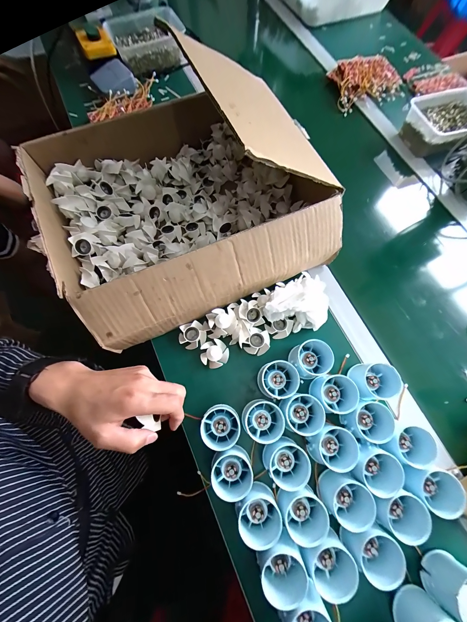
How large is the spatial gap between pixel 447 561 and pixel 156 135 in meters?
0.777

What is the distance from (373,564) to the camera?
0.300m

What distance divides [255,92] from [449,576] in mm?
755

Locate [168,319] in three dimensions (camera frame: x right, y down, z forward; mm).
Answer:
(-93, 12, 355)

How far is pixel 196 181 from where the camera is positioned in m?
0.485

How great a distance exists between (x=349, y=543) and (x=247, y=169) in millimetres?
605

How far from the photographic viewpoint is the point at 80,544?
1.222ft

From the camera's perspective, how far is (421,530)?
29.1 centimetres

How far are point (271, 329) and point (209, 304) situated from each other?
0.116 metres

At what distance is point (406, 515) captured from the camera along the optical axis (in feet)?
1.030

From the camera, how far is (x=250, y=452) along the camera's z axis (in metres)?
0.354

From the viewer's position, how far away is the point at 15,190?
2.036 ft

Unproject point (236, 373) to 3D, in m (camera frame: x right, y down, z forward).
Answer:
(0.006, 0.101, 0.392)

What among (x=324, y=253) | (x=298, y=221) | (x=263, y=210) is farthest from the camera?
(x=263, y=210)

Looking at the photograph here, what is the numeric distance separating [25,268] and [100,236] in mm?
787

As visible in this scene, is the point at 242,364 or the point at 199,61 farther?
the point at 199,61

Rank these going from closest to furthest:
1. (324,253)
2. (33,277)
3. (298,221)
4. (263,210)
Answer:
(298,221) < (324,253) < (263,210) < (33,277)

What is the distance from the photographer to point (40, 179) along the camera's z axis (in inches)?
15.92

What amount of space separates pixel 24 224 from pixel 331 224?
0.808m

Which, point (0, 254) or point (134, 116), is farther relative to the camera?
point (0, 254)

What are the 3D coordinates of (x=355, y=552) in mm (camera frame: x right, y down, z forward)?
(149, 295, 296)

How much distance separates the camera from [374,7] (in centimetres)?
77.1
